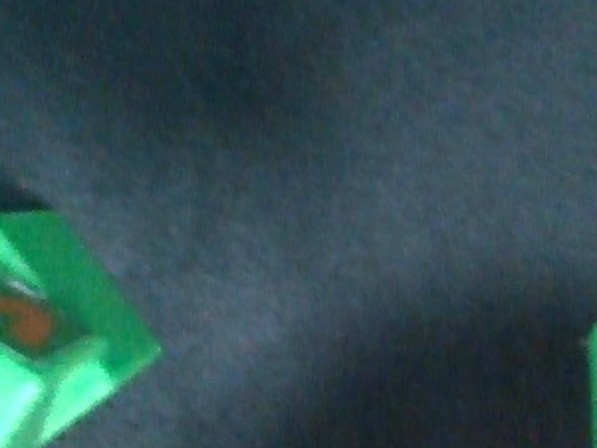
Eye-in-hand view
- What's the spatial distance between the surface at (x=399, y=197) and the surface at (x=171, y=177) in millimetres?
- 39 mm
- Measure the straight-line distance from the surface at (x=439, y=2) to the surface at (x=42, y=373). [millimetres]
- 100 mm
- Estimate how far from the lens the surface at (x=439, y=2) is. [millimetres]
- 204 mm
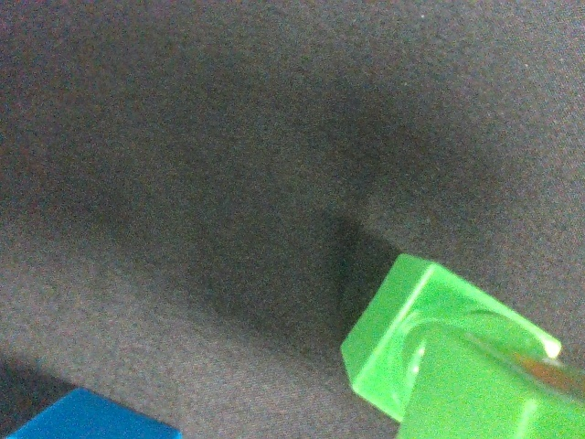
- What's the spatial distance between the surface at (x=475, y=101) and the surface at (x=161, y=403) in millimetres?
- 116 mm
- Measure the straight-line distance from the surface at (x=290, y=358) to the surface at (x=60, y=51). [millimetres]
- 103 mm
- Estimate how far from the lens the surface at (x=257, y=236) is. [millimetres]
- 149 mm
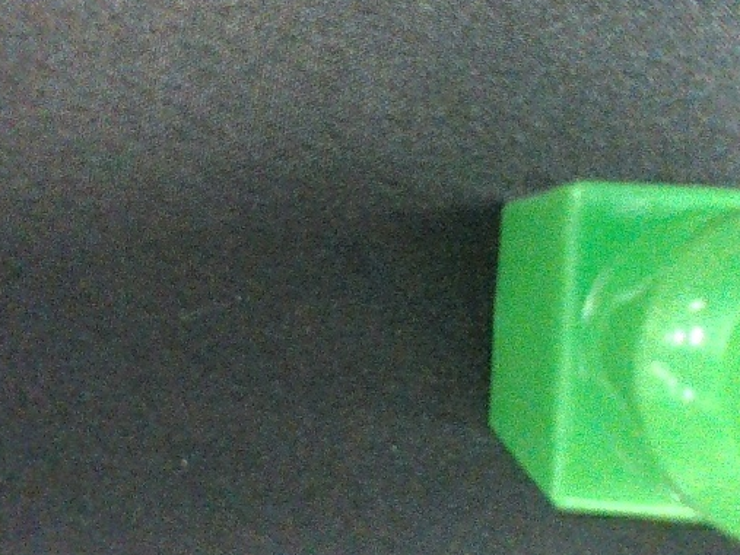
- What's the spatial distance between the surface at (x=575, y=286) and the surface at (x=346, y=133) in millimetres?
- 46 mm
- Measure the straight-line distance from the surface at (x=442, y=43) to the surface at (x=320, y=222). [millimetres]
- 29 mm
- Estimate how far from the lens the surface at (x=603, y=279) is. [millimetres]
- 82 mm
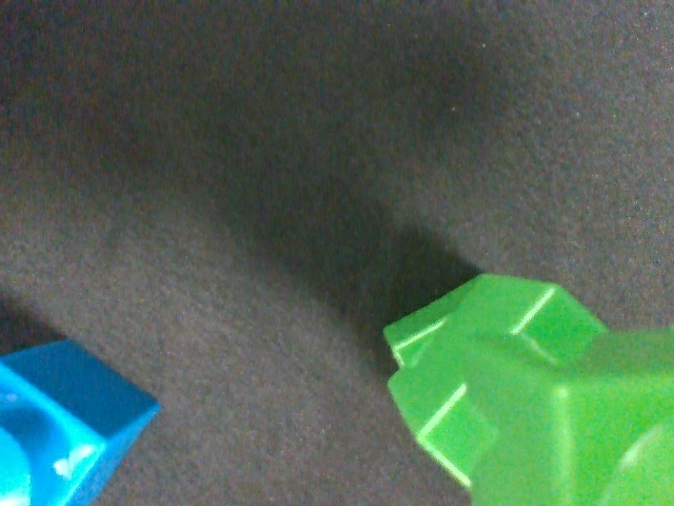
- What's the spatial distance between the surface at (x=361, y=182) and the surface at (x=252, y=277) in millimetres?
- 38 mm
- Measure the straight-line distance from the surface at (x=20, y=407) to the surface at (x=233, y=344). [millimetres]
- 54 mm
- Estimate how far from the lens the surface at (x=548, y=242) is. [millimetres]
- 168 mm
